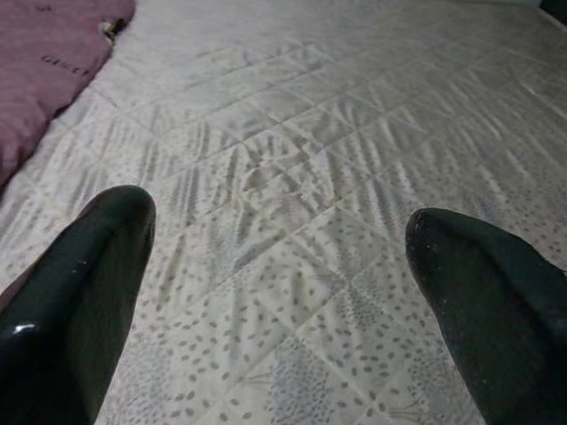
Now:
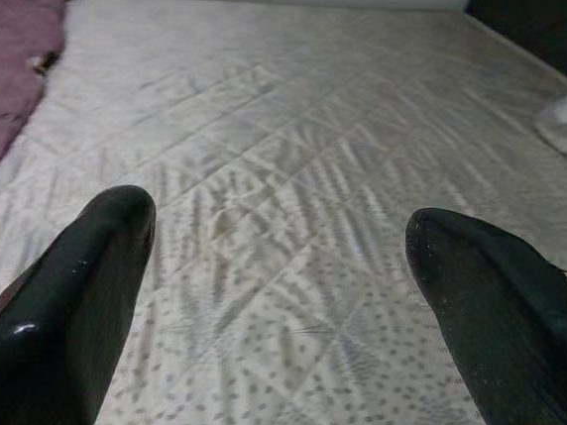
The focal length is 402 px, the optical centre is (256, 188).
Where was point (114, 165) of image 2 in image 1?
[164, 120]
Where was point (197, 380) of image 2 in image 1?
[213, 303]
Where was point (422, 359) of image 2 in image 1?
[425, 318]
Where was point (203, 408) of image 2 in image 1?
[215, 325]
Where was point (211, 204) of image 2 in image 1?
[247, 162]
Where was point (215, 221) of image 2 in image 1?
[248, 176]
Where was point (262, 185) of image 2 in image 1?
[297, 151]
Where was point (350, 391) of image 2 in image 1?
[350, 333]
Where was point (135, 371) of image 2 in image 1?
[161, 288]
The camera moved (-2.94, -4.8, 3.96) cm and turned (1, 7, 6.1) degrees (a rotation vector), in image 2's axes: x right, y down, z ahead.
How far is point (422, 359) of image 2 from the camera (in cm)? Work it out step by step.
Same point in image 1: (425, 318)
Lens distortion: small
With the camera's turn undone = (425, 318) rotated by (-1, -7, -6.1) degrees = (383, 304)
Shift in y = 304 - 359 = -55 px
Pixels from centre = 304 - 188 = 116 px
Depth = (focal length · move down - pixels from centre · move ahead) / shift = (402 · (-4.8) - 116 · 3.96) / (-55) = (-1929.6 - 459.36) / (-55) = -2388.96 / (-55) = 43.4 cm
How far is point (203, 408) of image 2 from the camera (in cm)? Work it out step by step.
Same point in image 1: (215, 325)
Lens distortion: small
With the camera's turn undone = (215, 325) rotated by (-1, -7, -6.1) degrees = (180, 342)
Shift in y = 342 - 408 = -66 px
Pixels from centre = 342 - 188 = 154 px
Depth = (focal length · move down - pixels from centre · move ahead) / shift = (402 · (-4.8) - 154 · 3.96) / (-66) = (-1929.6 - 609.84) / (-66) = -2539.44 / (-66) = 38.5 cm
